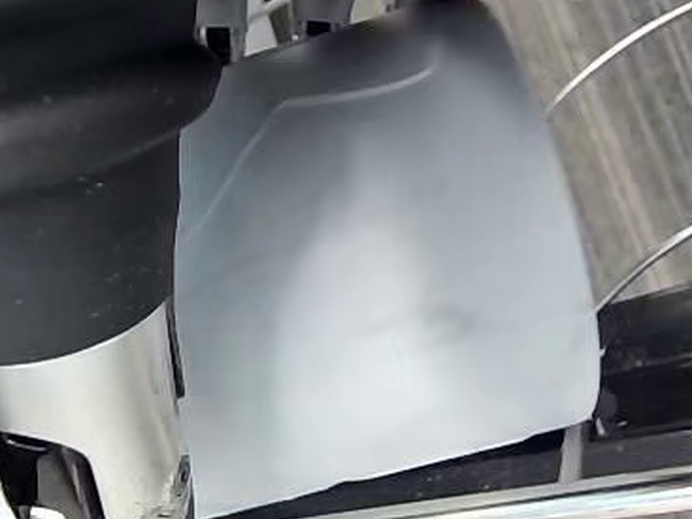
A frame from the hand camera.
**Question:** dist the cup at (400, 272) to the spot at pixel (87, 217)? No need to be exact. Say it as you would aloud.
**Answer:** Five centimetres.

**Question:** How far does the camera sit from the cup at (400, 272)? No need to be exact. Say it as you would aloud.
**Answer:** Ten centimetres.

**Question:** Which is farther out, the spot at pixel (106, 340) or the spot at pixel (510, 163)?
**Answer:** The spot at pixel (510, 163).

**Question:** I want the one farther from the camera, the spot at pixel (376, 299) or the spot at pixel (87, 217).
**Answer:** The spot at pixel (376, 299).

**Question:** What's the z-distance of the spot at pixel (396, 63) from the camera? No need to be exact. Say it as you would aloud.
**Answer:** Ten centimetres.

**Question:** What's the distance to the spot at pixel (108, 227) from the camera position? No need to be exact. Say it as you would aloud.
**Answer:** Six centimetres.

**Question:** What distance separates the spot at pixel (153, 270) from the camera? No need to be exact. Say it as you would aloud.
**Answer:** Six centimetres.

